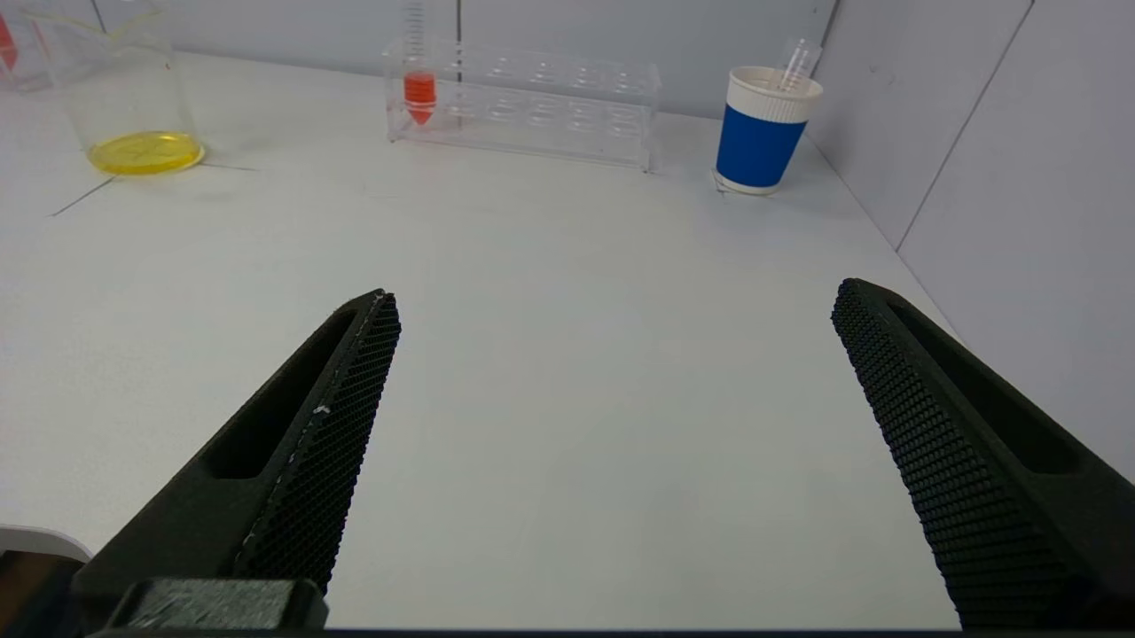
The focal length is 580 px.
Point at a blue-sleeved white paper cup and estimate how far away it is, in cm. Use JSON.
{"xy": [766, 113], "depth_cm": 45.7}
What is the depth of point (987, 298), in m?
0.354
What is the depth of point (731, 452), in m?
0.277
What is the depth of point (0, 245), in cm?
34.0
